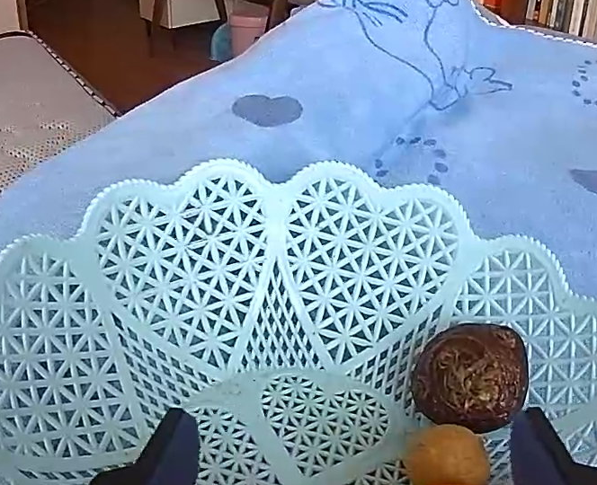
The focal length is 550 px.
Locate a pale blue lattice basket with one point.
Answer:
[141, 318]

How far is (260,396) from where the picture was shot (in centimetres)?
19.3

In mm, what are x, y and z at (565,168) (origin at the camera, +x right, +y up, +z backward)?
(170, 50, -324)

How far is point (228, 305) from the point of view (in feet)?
0.68

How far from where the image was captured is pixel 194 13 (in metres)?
2.88

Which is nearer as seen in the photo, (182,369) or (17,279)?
(17,279)

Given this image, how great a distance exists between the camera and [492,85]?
1.351 ft

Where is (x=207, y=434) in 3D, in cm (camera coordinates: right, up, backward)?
(-3.2, -6.5, -17.9)

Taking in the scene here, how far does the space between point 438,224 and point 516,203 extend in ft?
0.35

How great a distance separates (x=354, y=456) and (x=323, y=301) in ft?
0.21

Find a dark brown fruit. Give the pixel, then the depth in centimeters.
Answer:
(469,376), 16.9 centimeters

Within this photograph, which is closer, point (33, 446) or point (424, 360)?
point (33, 446)

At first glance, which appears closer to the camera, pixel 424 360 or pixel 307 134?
pixel 424 360

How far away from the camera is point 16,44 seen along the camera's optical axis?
6.124ft

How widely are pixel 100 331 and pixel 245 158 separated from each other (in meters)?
0.10

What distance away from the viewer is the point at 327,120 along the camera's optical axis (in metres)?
0.28

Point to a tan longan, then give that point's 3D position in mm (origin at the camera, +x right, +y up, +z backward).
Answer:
(447,457), at (45, -66, -155)

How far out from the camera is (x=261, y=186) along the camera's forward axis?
21.0 cm

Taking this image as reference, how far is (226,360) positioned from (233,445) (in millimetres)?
35

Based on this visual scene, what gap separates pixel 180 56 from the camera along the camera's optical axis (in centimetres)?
277.6
